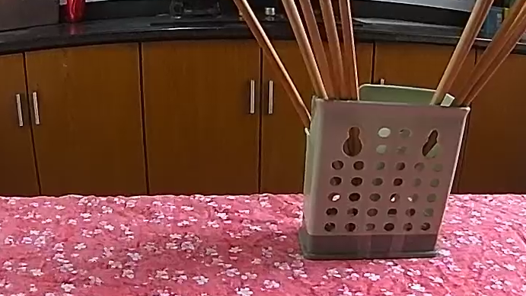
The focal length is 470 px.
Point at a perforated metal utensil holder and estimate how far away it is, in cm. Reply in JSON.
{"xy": [381, 163], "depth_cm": 37.5}
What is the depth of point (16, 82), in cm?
137.3
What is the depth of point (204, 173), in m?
1.575
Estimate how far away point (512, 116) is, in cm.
159.0
